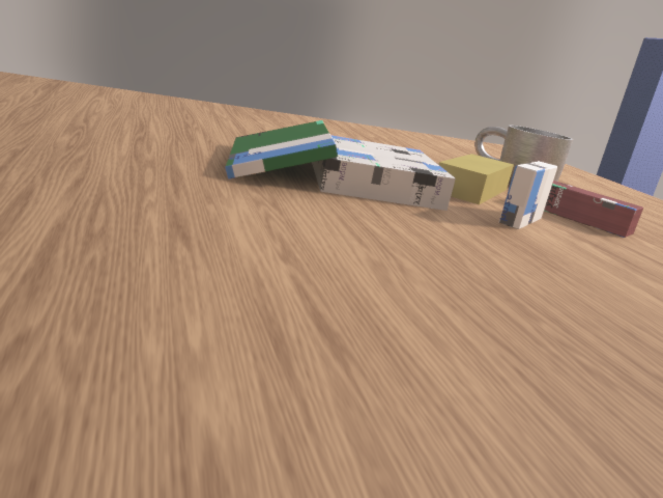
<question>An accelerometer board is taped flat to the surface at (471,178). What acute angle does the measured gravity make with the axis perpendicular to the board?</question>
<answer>about 90 degrees</answer>
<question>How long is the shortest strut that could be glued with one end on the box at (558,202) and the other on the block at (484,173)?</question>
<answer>about 3 cm</answer>
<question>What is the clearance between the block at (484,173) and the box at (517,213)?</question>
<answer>about 3 cm</answer>
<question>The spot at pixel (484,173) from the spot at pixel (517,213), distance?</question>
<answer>about 7 cm</answer>
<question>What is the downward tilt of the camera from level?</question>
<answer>about 20 degrees</answer>
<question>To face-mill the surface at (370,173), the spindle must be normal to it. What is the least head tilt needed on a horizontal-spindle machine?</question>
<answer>about 0 degrees</answer>
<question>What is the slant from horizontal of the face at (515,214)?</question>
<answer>about 90 degrees</answer>
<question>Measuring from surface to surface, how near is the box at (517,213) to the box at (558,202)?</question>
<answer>about 4 cm</answer>
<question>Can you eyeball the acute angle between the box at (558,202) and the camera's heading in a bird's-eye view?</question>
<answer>about 50 degrees</answer>
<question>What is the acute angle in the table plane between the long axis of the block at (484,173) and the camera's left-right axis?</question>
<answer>about 60 degrees</answer>
